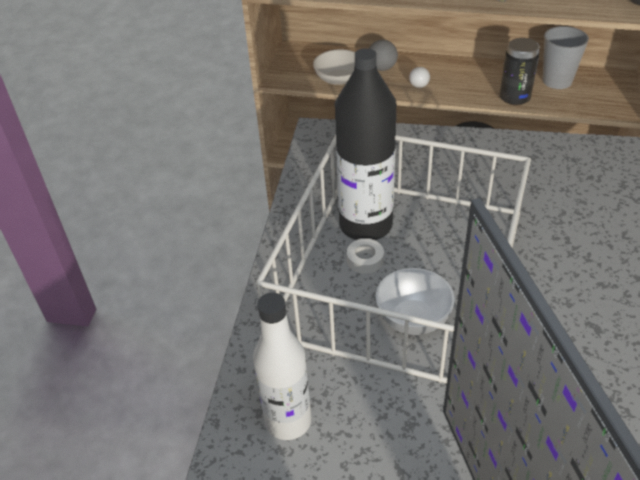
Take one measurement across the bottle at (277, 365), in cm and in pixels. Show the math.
Real span: about 5.7 cm
Opposite edges: (255, 368), (305, 363)
Apparent span = sqrt((305 - 255)^2 + (368 - 363)^2) = 50 px
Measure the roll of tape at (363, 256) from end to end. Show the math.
Real span: about 5.5 cm
Opposite edges: (347, 256), (383, 256)
Apparent span = 383 - 347 = 36 px
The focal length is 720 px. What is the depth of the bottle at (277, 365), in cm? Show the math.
Distance from the camera = focal length * real span / apparent span = 720 * 5.7 / 50 = 82.1 cm
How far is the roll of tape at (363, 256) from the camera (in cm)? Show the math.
Distance from the camera = focal length * real span / apparent span = 720 * 5.5 / 36 = 110.0 cm
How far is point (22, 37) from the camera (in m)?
3.089
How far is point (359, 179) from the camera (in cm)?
106.6
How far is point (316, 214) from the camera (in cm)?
120.6
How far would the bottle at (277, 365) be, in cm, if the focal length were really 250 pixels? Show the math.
Distance from the camera = focal length * real span / apparent span = 250 * 5.7 / 50 = 28.5 cm
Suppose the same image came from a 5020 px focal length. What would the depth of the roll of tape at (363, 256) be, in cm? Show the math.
Distance from the camera = focal length * real span / apparent span = 5020 * 5.5 / 36 = 766.9 cm
